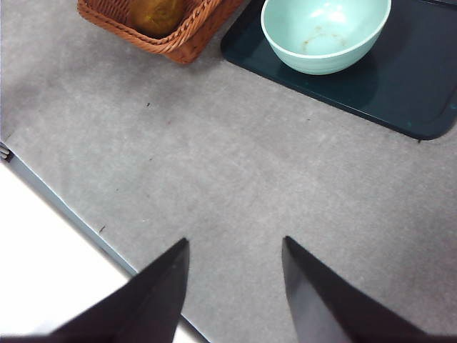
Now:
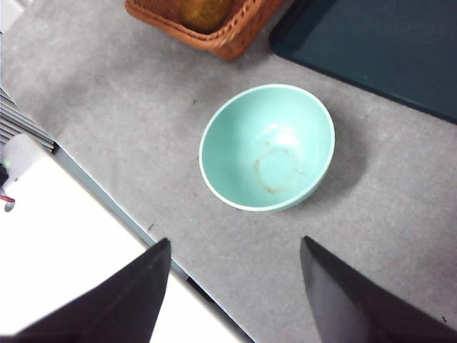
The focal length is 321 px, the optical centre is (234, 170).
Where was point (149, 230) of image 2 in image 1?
[101, 232]
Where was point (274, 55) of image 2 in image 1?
[225, 61]
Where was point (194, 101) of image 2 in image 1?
[148, 104]
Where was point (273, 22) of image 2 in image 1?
[224, 29]
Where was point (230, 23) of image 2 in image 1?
[180, 28]
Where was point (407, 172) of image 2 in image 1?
[342, 170]
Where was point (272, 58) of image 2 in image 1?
[223, 63]
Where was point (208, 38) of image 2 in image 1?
[159, 42]
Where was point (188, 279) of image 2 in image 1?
hidden
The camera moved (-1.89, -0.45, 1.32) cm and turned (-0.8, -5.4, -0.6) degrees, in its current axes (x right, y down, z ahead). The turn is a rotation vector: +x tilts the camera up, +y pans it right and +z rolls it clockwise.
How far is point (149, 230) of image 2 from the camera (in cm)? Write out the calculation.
Match in image 1: (101, 232)
Lens distortion: small
With the camera's turn undone = (101, 232) rotated by (0.8, 5.4, 0.6) degrees = (135, 224)
Shift in x = 135 - 149 = -14 px
Pixels from centre = 135 - 234 = -99 px
Depth = (focal length · move right - pixels from centre · move ahead) / shift = (321 · (-1.89) - (-99) · 1.32) / (-14) = (-606.69 - (-130.68)) / (-14) = -476.01 / (-14) = 34.0 cm
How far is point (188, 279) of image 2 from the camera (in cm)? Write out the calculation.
Match in image 1: hidden, so can't triangulate
Depth ≈ 31.9 cm
